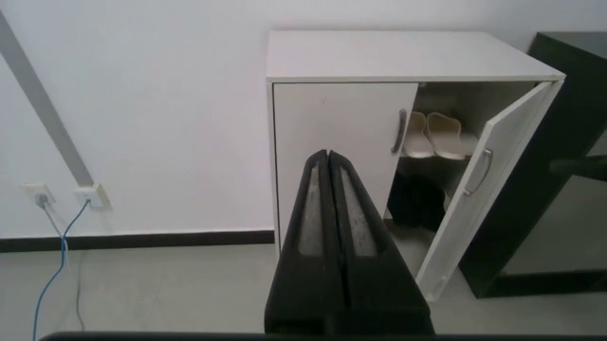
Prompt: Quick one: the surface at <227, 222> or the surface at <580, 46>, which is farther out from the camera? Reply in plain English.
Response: Between the surface at <580, 46> and the surface at <227, 222>, the object deeper in the scene is the surface at <227, 222>.

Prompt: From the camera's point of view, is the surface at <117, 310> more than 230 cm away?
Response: No.

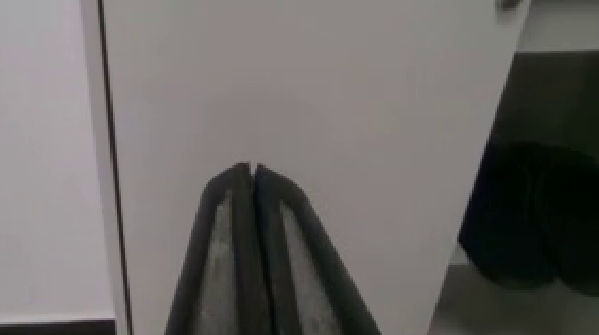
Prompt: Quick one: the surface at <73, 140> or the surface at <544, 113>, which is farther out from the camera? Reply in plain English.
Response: Between the surface at <544, 113> and the surface at <73, 140>, the object deeper in the scene is the surface at <544, 113>.

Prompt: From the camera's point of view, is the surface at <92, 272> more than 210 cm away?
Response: No.

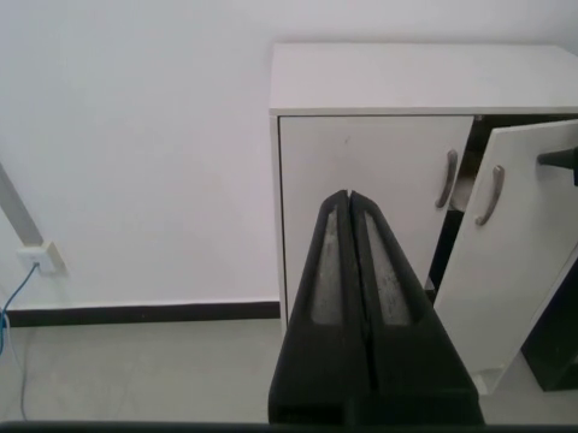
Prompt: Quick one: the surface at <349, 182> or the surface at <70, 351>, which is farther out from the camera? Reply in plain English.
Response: Between the surface at <70, 351> and the surface at <349, 182>, the object deeper in the scene is the surface at <70, 351>.

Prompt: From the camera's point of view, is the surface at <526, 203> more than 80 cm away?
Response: No.

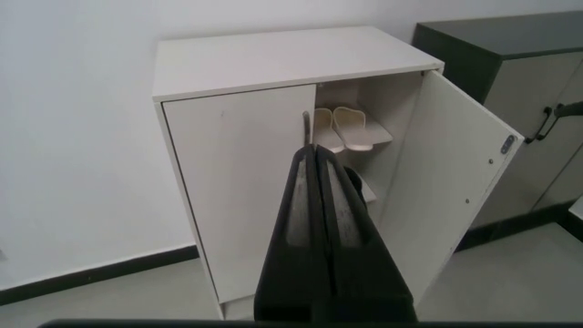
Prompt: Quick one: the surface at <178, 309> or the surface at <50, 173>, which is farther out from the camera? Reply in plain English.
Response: Between the surface at <50, 173> and the surface at <178, 309>, the object deeper in the scene is the surface at <178, 309>.

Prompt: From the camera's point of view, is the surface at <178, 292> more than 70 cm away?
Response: Yes.

